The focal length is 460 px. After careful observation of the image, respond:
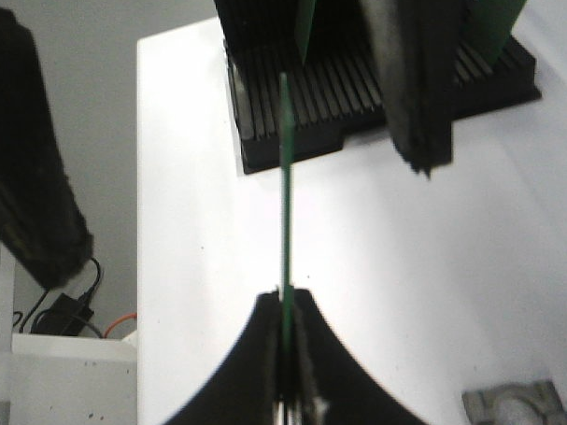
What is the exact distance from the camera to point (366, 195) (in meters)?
0.385

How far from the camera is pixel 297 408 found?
0.276ft

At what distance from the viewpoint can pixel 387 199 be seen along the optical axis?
380 mm

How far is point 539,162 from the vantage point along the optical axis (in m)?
0.371

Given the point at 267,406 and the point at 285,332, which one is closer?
the point at 267,406

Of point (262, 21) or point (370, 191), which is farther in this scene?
point (262, 21)

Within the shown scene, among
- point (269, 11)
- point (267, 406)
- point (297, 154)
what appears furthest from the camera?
point (269, 11)

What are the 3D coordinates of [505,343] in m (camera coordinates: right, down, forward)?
(0.144, 0.085, 0.306)

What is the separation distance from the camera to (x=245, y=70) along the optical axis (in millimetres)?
462

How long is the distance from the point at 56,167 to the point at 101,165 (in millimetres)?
1489

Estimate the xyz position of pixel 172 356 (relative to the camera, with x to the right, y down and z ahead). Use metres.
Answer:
(-0.082, 0.106, 0.343)

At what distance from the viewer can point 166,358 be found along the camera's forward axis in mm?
344

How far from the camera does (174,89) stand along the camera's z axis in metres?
0.504

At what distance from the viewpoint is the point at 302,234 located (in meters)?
0.377

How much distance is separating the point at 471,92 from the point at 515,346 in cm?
20.8

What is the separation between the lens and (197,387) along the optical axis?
0.329 metres

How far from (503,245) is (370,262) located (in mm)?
96

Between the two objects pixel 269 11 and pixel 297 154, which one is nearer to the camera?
pixel 297 154

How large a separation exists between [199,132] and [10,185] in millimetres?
376

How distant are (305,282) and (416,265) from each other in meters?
0.083

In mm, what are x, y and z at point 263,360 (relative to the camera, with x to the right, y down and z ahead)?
(-3, 26, 82)

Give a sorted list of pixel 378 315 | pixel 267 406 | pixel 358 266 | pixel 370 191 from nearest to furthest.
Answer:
1. pixel 267 406
2. pixel 378 315
3. pixel 358 266
4. pixel 370 191
